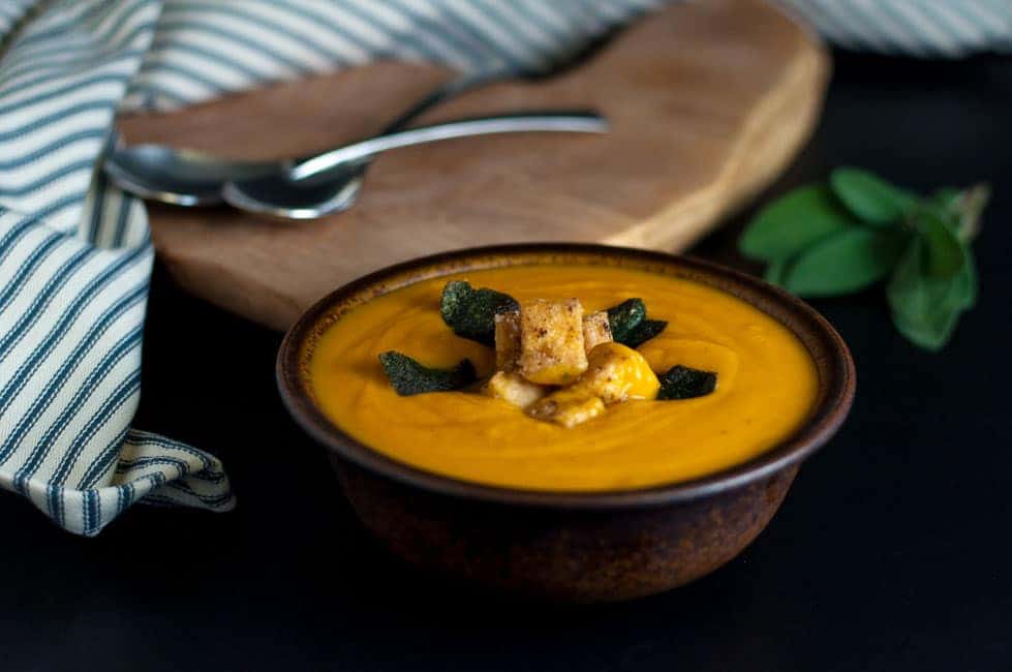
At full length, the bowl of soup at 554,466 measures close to 14 centimetres.
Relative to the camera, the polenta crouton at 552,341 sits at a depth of 51 centimetres.
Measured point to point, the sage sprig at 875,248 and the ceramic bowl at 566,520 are 28 centimetres apart.
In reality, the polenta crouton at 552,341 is 2 centimetres wide.
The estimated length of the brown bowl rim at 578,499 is 14 centimetres.
